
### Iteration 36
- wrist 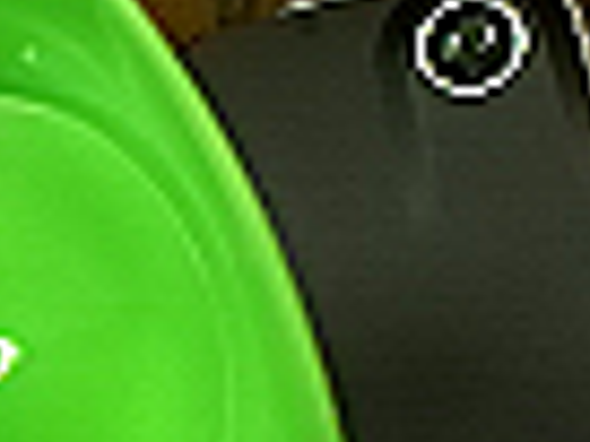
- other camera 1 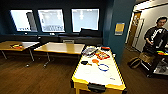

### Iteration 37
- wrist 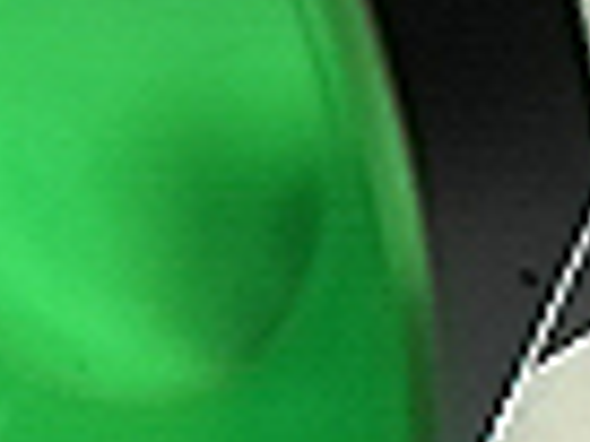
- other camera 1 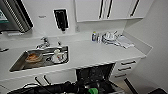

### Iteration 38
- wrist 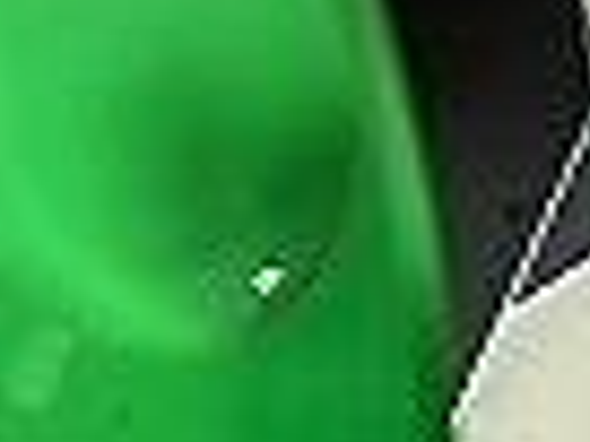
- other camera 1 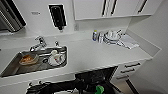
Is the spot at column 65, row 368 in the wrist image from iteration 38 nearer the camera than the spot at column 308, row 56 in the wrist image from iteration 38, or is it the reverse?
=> The spot at column 308, row 56 in the wrist image from iteration 38.
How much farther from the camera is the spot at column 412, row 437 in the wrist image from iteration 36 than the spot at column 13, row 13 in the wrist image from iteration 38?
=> 27.1 centimeters.
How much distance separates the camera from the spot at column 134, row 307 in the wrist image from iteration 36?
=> 16.0 centimeters.
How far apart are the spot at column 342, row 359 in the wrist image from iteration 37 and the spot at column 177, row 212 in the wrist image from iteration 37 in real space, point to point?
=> 5.4 centimeters.
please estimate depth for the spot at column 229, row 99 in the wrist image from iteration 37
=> 15.1 centimeters.
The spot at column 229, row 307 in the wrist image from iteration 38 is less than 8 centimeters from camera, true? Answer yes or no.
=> No.
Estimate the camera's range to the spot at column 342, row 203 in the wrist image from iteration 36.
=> 44.5 centimeters.
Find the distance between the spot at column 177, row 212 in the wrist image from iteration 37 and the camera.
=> 16.0 centimeters.
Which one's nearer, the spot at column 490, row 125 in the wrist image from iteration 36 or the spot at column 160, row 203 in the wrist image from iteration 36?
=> The spot at column 160, row 203 in the wrist image from iteration 36.
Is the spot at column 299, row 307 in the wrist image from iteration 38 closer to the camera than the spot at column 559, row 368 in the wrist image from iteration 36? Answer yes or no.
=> Yes.
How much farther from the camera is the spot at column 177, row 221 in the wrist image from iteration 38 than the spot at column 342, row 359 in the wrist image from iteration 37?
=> 4.7 centimeters.
